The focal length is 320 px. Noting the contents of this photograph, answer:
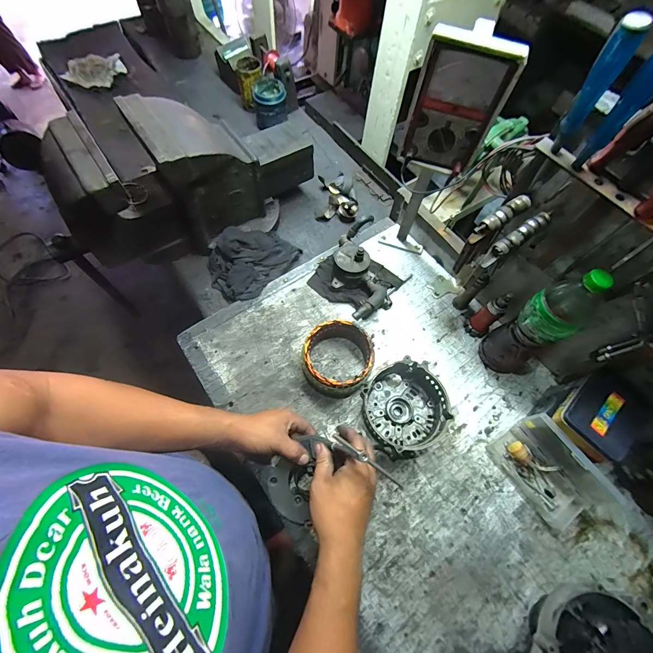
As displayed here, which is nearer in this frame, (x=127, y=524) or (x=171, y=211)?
(x=127, y=524)

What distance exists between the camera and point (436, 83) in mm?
455

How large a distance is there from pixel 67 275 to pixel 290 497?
1.714m

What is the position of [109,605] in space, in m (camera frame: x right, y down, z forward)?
(-0.145, 0.187, 0.216)

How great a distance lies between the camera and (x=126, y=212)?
605mm

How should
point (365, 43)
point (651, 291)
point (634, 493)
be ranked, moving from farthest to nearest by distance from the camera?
point (365, 43) > point (634, 493) > point (651, 291)

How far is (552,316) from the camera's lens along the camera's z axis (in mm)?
483

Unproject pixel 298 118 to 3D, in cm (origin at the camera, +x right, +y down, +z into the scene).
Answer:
(-8.8, -66.4, 103.2)

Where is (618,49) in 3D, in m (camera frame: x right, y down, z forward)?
(0.282, -0.268, 0.312)

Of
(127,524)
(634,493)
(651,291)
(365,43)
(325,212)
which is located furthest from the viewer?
(365,43)

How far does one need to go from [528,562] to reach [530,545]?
23 mm

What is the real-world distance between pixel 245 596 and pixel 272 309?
1.568 ft

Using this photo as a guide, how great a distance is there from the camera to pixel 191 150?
0.551 metres

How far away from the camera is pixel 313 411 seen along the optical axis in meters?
0.605

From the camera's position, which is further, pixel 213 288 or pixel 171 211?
pixel 213 288

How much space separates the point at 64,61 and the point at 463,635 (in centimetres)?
174.0

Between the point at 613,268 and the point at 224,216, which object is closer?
the point at 613,268

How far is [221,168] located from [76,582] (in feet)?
2.011

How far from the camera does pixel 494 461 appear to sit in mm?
579

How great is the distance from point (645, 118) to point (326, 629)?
62.4cm

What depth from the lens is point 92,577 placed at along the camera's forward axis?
22.0 centimetres

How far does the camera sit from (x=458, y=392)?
24.86 inches

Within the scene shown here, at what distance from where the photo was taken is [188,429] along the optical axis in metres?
0.452
